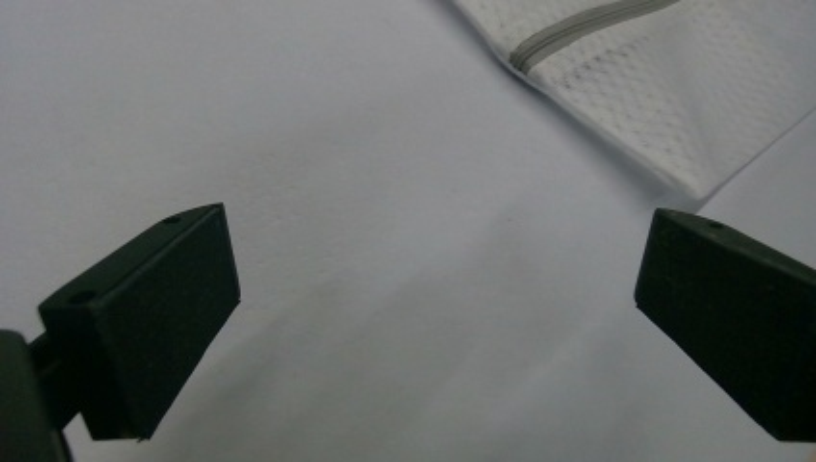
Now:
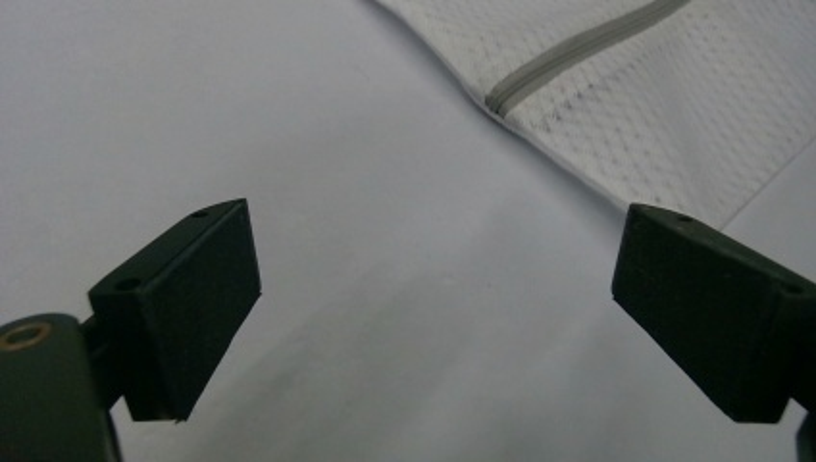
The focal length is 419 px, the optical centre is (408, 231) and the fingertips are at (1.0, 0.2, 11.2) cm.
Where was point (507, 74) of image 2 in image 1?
[531, 33]
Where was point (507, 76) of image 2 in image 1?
[531, 35]
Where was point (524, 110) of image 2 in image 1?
[546, 67]
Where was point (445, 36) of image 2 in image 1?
out of view
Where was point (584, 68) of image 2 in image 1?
[602, 35]
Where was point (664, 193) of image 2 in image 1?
[675, 146]
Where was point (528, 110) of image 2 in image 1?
[550, 67]
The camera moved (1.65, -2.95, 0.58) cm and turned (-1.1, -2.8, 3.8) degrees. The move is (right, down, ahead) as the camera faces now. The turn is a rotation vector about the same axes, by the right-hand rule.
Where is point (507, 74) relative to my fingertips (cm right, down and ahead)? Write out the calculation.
Same point in image 1: (531, 33)
Lens distortion: small
Corrected for the turn = (531, 33) rotated by (1.1, 2.8, -3.8) degrees = (541, 11)
Disparity in y = 11 - 74 = -63 px
Pixels from centre = 11 - 231 = -220 px
Depth = (focal length · move down - pixels from centre · move ahead) / disparity = (419 · (-2.95) - (-220) · 0.58) / (-63) = (-1236.05 - (-127.6)) / (-63) = -1108.45 / (-63) = 17.6 cm
Right of the camera = (x - centre x) · depth / focal length = (507 - 408) · 17.6 / 419 = 4.2 cm
Down from the camera = (y - centre y) · depth / focal length = (74 - 231) · 17.6 / 419 = -6.6 cm
From the fingertips = (right, down, depth) - fingertips = (4.2, -6.6, 17.6) - (1.0, 0.2, 11.2) = (3.2, -6.8, 6.4) cm
Between the fingers? no
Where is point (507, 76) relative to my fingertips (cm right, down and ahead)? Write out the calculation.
Same point in image 1: (531, 35)
Lens distortion: small
Corrected for the turn = (531, 35) rotated by (1.1, 2.8, -3.8) degrees = (541, 13)
Disparity in y = 13 - 76 = -63 px
Pixels from centre = 13 - 231 = -218 px
Depth = (focal length · move down - pixels from centre · move ahead) / disparity = (419 · (-2.95) - (-218) · 0.58) / (-63) = (-1236.05 - (-126.44)) / (-63) = -1109.61 / (-63) = 17.6 cm
Right of the camera = (x - centre x) · depth / focal length = (507 - 408) · 17.6 / 419 = 4.2 cm
Down from the camera = (y - centre y) · depth / focal length = (76 - 231) · 17.6 / 419 = -6.5 cm
From the fingertips = (right, down, depth) - fingertips = (4.2, -6.5, 17.6) - (1.0, 0.2, 11.2) = (3.2, -6.7, 6.4) cm
Between the fingers? no
